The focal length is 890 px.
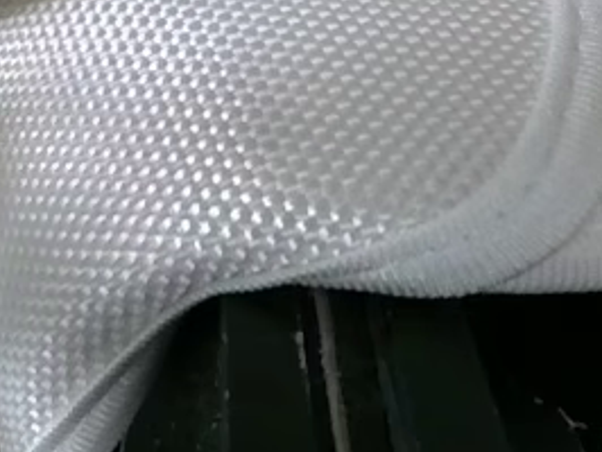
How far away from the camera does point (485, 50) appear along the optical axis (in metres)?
0.070

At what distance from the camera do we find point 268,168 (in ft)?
0.220

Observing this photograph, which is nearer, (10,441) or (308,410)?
(308,410)

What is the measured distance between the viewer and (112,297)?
0.070 metres

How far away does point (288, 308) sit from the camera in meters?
0.063

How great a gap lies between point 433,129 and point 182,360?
0.082ft

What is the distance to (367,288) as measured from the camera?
6.4cm

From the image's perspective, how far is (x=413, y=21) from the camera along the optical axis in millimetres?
71

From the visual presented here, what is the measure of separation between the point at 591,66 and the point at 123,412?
1.83 inches

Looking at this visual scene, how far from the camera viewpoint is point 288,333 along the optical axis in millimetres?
61

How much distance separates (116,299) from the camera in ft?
0.228

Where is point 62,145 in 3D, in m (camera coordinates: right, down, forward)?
(-0.021, -0.007, 0.077)

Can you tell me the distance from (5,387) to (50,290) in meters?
0.012

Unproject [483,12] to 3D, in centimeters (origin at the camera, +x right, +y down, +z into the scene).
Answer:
(1.5, -1.7, 7.2)

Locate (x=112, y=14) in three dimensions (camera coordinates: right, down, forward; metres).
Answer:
(-0.017, -0.019, 0.079)

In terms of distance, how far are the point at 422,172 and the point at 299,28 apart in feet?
0.054

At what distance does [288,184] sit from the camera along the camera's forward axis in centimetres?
6.6
